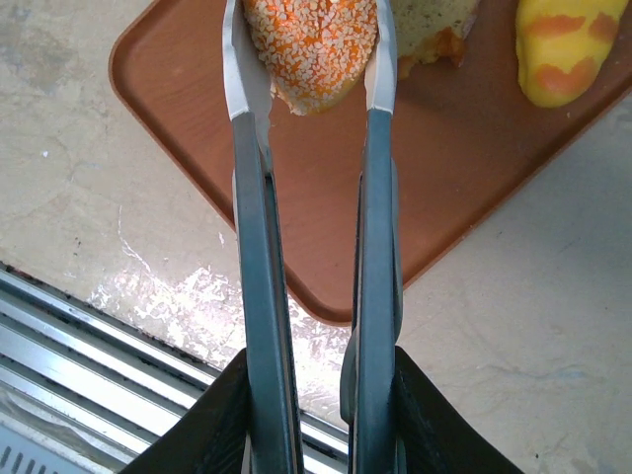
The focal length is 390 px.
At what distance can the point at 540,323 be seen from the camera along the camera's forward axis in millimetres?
264

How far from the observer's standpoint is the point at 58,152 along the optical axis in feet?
0.970

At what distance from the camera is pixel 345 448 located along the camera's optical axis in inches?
10.97

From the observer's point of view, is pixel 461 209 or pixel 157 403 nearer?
pixel 461 209

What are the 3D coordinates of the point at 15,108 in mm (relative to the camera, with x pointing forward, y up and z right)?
(299, 99, -235)

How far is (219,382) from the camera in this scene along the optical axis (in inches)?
2.90

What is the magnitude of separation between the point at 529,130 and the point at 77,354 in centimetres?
36.9

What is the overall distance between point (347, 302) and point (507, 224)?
123 mm

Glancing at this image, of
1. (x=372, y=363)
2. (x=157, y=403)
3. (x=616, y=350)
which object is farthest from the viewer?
(x=157, y=403)

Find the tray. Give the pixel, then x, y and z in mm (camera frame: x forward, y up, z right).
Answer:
(327, 179), at (273, 39, 8)

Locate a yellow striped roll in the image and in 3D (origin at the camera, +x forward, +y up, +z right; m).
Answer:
[569, 49], at (0.225, 0.109, 0.149)

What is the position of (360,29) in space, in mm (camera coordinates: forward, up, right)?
(140, 75, 16)

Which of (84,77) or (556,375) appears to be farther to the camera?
(84,77)

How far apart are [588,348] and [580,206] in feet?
0.316

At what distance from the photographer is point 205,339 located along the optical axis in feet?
0.937

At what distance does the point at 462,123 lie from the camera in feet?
0.865

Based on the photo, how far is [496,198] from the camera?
262 mm

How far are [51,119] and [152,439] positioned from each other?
25.7cm

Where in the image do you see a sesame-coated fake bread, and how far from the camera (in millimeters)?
[312,49], 143 millimeters

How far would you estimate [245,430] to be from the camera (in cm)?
8.0
